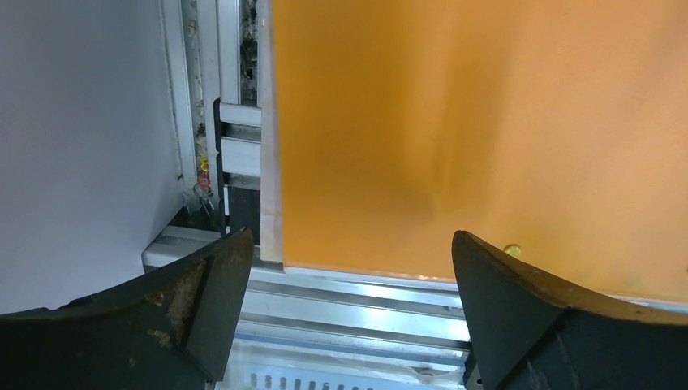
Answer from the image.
Behind the point at x=148, y=331, at a greater camera distance, sits the point at x=651, y=123, by 64 millimeters.
The point at x=64, y=207 lies at roughly 141 millimeters from the camera.
Along the camera's viewing axis, the point at x=589, y=354 is 63 millimeters out.
